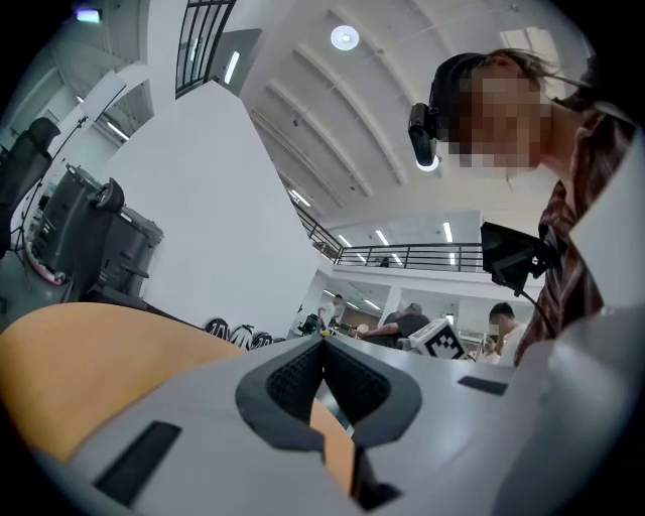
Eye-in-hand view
Prompt: Distance from camera: which is greater, the point at [450, 219] or the point at [348, 200]?
Response: point at [348, 200]

Prompt: The point at [347, 143] and the point at [292, 224]: which one is nearer to the camera?
Response: point at [292, 224]

Prompt: What's the depth of the point at [312, 300] in this frame (m)?
Response: 6.69

Prompt: Range to the point at [340, 275] (m)?
Response: 5.26

Prompt: Report the depth value at the point at [296, 298]. (Unit: m)
Response: 2.82

